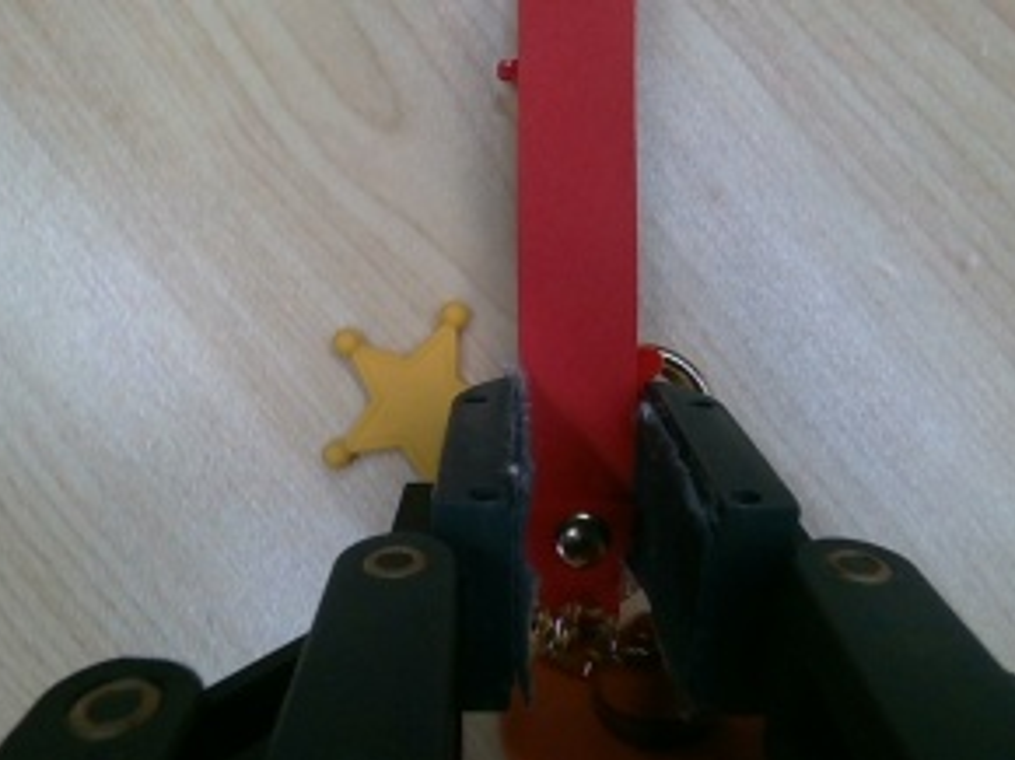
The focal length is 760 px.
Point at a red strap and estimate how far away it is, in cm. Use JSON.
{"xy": [582, 148], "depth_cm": 9.3}
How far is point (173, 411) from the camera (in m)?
0.113
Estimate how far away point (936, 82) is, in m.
0.119
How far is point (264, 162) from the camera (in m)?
0.114
